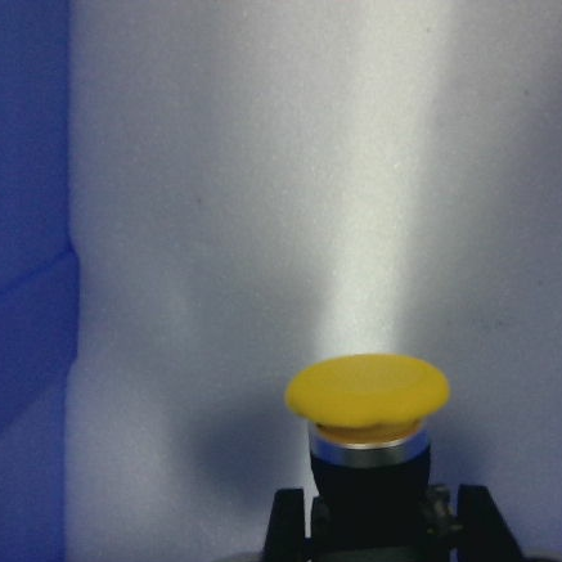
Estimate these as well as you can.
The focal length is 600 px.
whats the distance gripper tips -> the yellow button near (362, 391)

The yellow button near (362, 391) is 43 mm away.

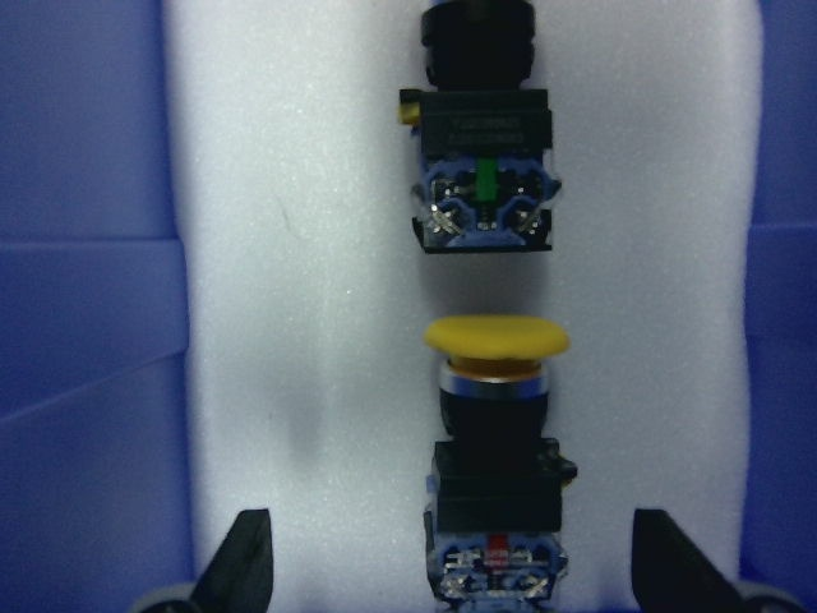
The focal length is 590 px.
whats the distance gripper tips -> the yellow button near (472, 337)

The yellow button near (472, 337) is 50 mm away.

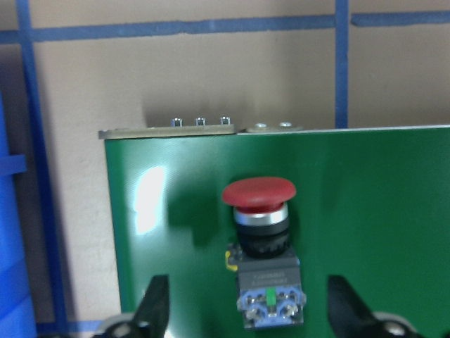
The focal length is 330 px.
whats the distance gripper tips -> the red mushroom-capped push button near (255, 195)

The red mushroom-capped push button near (255, 195) is 56 mm away.

